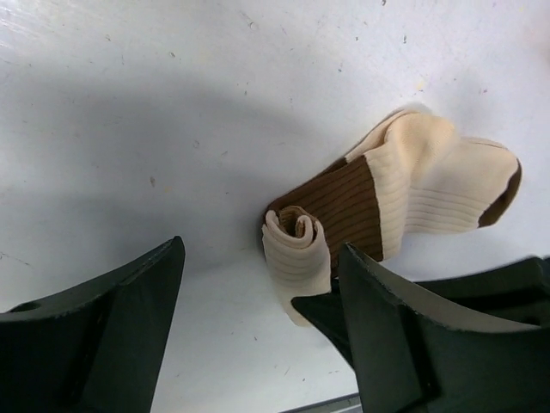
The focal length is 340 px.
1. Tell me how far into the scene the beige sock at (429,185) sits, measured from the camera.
About 22.6 cm.
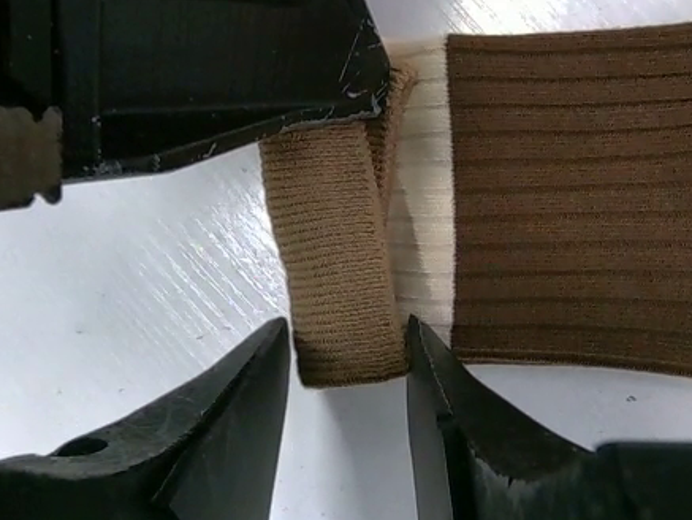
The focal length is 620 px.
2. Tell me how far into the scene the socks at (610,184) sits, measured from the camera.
About 13.4 cm.
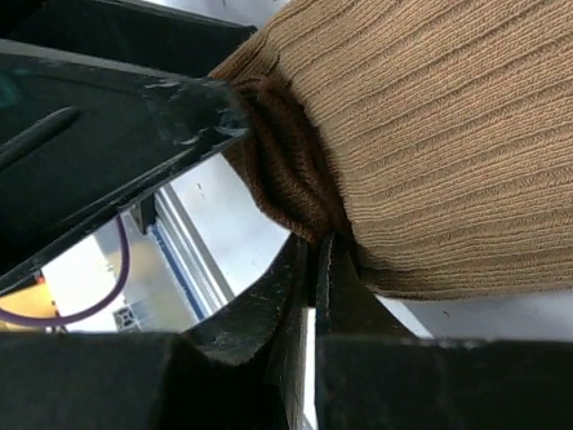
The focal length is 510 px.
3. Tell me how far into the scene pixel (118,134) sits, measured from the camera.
About 11.5 cm.
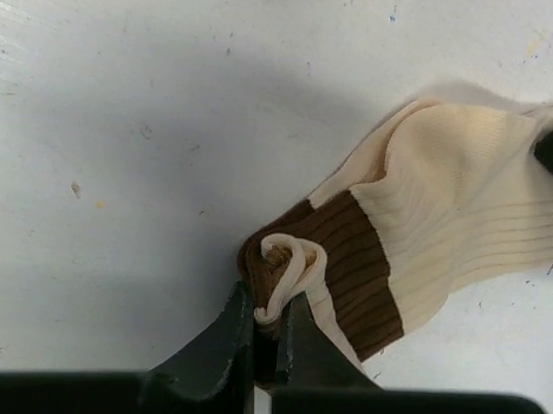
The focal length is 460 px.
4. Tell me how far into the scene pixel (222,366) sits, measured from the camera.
About 8.0 cm.
